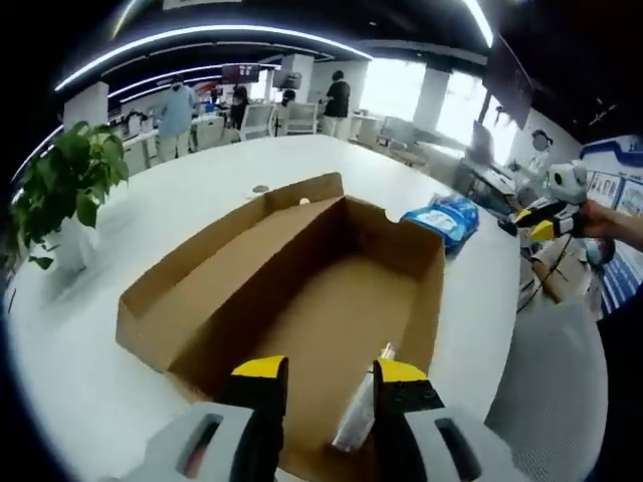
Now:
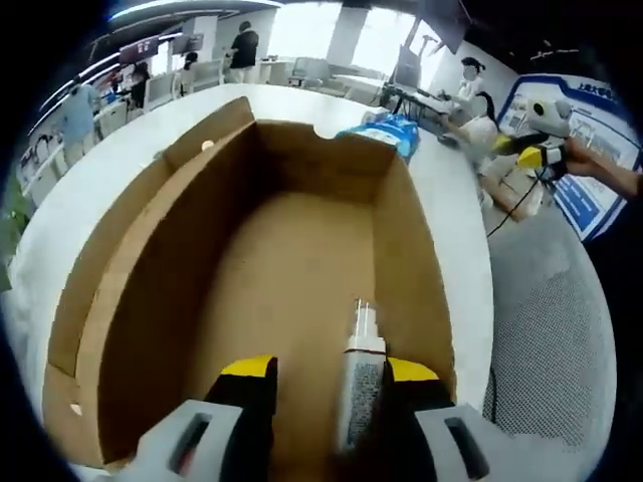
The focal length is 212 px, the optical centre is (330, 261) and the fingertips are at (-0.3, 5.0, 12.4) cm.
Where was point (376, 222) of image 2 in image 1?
[416, 293]
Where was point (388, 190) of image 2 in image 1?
[429, 271]
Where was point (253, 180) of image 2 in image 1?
[335, 240]
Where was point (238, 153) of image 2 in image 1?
[328, 218]
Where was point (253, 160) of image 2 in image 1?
[338, 225]
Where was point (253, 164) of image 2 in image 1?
[337, 228]
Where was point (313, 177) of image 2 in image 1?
[379, 249]
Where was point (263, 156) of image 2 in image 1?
[345, 223]
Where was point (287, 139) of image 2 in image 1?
[365, 215]
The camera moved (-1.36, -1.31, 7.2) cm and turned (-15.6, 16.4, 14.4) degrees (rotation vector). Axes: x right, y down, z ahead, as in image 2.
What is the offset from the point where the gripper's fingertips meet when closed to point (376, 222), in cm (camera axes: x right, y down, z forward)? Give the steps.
Same point in image 1: (416, 293)
Lens distortion: too large to triangulate
Estimated depth ≈ 22.2 cm
Right of the camera = (x - centre x) × depth / focal length = (376 - 330) × 22.2 / 212 = 4.8 cm
Down from the camera = (y - centre y) × depth / focal length = (222 - 261) × 22.2 / 212 = -4.1 cm
Offset = (right, down, depth) - fingertips = (4.8, -4.1, 22.2) - (-0.3, 5.0, 12.4) = (5.1, -9.1, 9.8) cm
Between the fingers? no
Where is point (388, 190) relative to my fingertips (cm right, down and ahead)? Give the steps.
Same point in image 1: (429, 271)
Lens distortion: too large to triangulate
Estimated depth ≈ 19.8 cm
Right of the camera ≈ 5.7 cm
Down from the camera ≈ -7.1 cm
Offset = (right, down, depth) - fingertips = (5.7, -7.1, 19.8) - (-0.3, 5.0, 12.4) = (6.0, -12.1, 7.4) cm
Between the fingers? no
